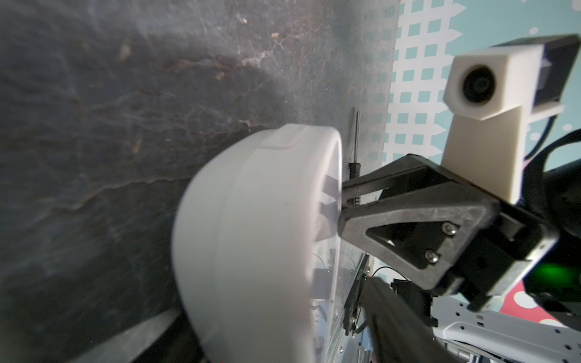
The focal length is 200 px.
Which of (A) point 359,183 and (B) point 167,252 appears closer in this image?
(B) point 167,252

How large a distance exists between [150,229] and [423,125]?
735mm

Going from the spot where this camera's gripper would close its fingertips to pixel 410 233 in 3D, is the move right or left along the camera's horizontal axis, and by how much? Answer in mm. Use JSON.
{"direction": "right", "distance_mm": 80}

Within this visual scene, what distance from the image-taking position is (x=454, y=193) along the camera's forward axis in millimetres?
121

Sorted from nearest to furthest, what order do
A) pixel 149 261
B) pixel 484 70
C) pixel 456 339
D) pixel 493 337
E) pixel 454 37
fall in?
pixel 149 261, pixel 484 70, pixel 493 337, pixel 456 339, pixel 454 37

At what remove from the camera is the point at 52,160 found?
47 millimetres

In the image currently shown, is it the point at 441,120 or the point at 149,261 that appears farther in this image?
the point at 441,120

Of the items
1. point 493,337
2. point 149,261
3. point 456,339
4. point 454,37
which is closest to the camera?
point 149,261

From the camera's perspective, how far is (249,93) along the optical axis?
100mm

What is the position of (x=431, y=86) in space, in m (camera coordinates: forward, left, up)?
(0.604, -0.412, 0.251)

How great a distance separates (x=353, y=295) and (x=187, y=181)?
42.5 cm

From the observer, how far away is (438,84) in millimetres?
596

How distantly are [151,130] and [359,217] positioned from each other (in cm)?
11.1

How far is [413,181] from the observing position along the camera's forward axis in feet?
0.512

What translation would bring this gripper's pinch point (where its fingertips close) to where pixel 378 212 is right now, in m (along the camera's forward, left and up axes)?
(0.027, -0.051, 0.030)

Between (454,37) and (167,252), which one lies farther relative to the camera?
(454,37)

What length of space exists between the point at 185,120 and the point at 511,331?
535 millimetres

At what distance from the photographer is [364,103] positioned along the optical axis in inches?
12.51

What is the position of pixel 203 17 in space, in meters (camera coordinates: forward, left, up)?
(0.075, 0.033, 0.055)

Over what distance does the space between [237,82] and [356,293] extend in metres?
0.458

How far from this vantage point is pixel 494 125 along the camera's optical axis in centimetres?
12.0

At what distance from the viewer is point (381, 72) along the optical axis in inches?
16.57

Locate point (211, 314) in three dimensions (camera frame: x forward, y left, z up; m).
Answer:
(0.063, 0.025, -0.040)

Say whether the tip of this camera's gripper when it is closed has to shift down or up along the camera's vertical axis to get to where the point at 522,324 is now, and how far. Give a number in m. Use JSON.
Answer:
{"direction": "down", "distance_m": 0.176}

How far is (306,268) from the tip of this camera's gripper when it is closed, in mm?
45

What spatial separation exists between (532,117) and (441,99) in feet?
1.958

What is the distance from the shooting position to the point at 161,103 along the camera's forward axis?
66mm
